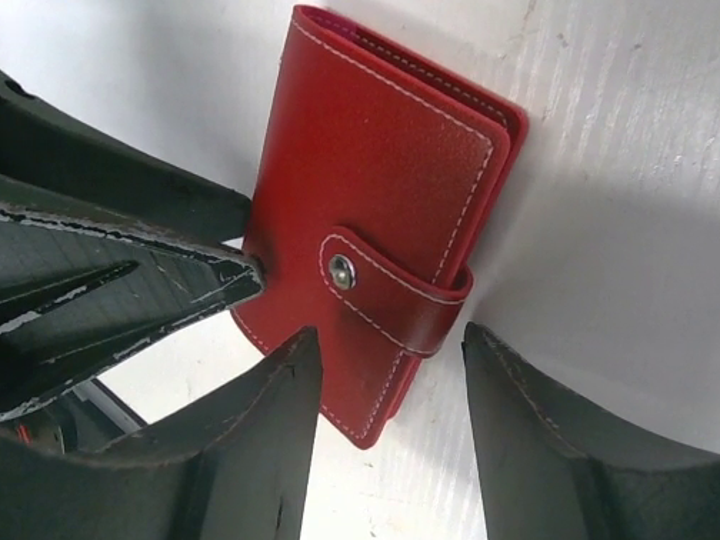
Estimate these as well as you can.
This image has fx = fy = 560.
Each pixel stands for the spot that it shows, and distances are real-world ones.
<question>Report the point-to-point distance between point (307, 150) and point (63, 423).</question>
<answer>0.32 m</answer>
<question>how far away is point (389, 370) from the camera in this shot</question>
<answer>0.15 m</answer>
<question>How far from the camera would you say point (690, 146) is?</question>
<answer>0.11 m</answer>
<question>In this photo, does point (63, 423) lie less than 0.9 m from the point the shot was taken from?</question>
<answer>yep</answer>
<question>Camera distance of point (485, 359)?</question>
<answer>0.12 m</answer>
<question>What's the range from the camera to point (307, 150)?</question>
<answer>0.16 m</answer>
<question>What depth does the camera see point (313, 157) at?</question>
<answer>0.16 m</answer>
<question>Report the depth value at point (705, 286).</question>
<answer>0.11 m</answer>
